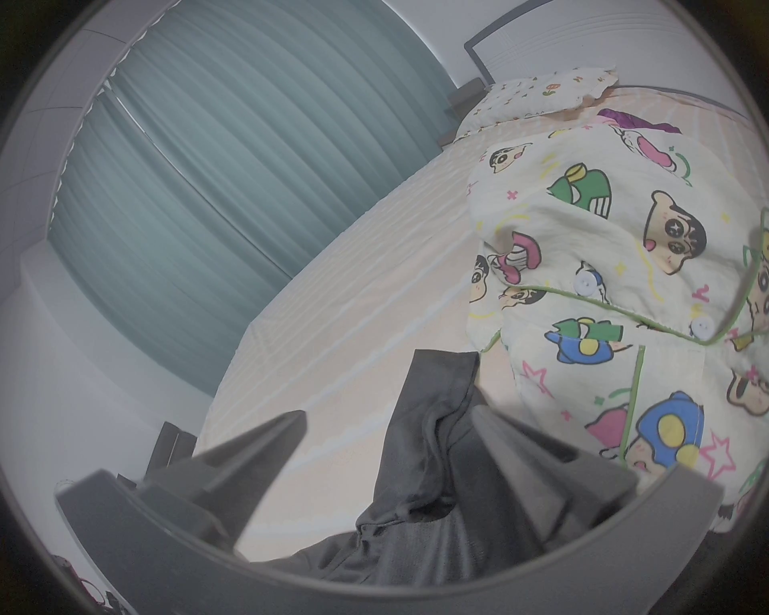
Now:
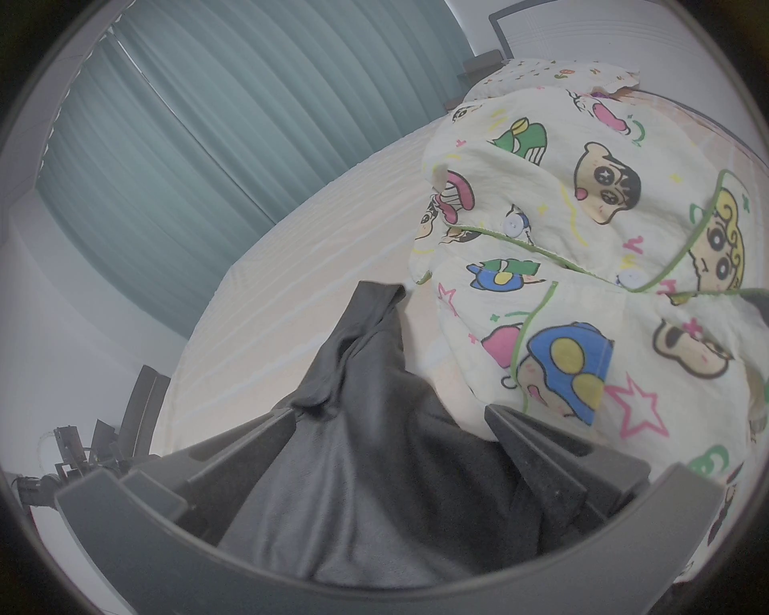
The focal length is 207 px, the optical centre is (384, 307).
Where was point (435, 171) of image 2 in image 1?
[497, 232]
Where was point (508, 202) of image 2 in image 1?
[576, 259]
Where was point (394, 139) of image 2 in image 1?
[395, 182]
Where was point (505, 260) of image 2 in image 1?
[580, 321]
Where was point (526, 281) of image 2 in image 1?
[615, 349]
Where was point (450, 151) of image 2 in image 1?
[509, 207]
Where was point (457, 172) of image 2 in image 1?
[526, 233]
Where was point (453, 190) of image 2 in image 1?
[522, 253]
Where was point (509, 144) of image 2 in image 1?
[567, 193]
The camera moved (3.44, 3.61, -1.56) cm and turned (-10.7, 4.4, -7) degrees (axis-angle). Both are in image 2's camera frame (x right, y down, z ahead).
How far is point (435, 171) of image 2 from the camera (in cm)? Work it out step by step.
In image 1: (497, 232)
Lens distortion: too large to triangulate
Estimated depth ≈ 13.1 cm
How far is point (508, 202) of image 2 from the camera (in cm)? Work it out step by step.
In image 1: (576, 259)
Lens distortion: too large to triangulate
Estimated depth ≈ 11.5 cm
